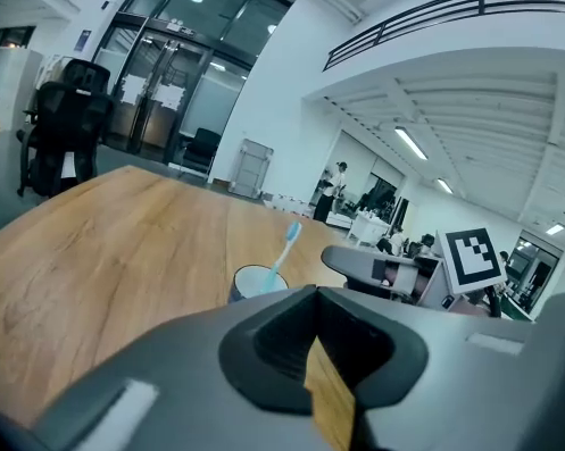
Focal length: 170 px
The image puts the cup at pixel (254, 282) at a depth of 0.2 meters.
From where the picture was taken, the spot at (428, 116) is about 1.7 meters away.
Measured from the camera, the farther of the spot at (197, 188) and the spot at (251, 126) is the spot at (251, 126).
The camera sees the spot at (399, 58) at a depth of 0.9 meters.
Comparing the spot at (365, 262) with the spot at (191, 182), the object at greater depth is the spot at (191, 182).
